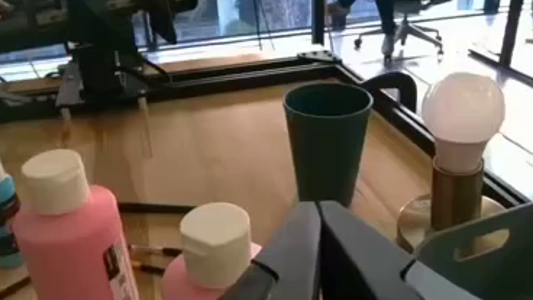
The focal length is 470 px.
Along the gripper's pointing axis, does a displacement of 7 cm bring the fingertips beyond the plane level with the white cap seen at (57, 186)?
No
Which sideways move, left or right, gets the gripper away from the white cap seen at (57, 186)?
right
